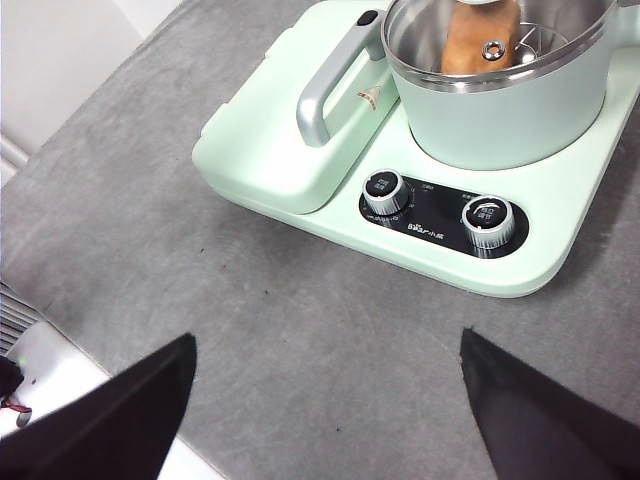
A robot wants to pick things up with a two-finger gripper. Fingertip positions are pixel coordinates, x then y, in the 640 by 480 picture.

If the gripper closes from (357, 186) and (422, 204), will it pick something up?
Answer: Yes

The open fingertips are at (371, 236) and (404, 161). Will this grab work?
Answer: No

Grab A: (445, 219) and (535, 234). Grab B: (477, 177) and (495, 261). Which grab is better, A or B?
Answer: A

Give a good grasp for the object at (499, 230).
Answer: [[448, 232], [531, 219]]

